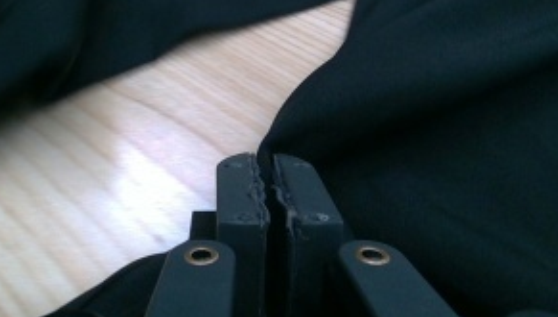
Input: Give me the depth of the spot at pixel 257,106.
Output: It's roughly 13.5 centimeters from the lens.
Input: If I'm looking through this camera, how far away is the spot at pixel 428,181?
Output: Close to 11.0 centimeters.
Input: What's the depth to the spot at pixel 144,221?
Output: Maybe 10.9 centimeters.
Input: Which of the spot at pixel 395,54 or the spot at pixel 246,191 is the shorter distance from the camera?
Output: That's the spot at pixel 246,191.
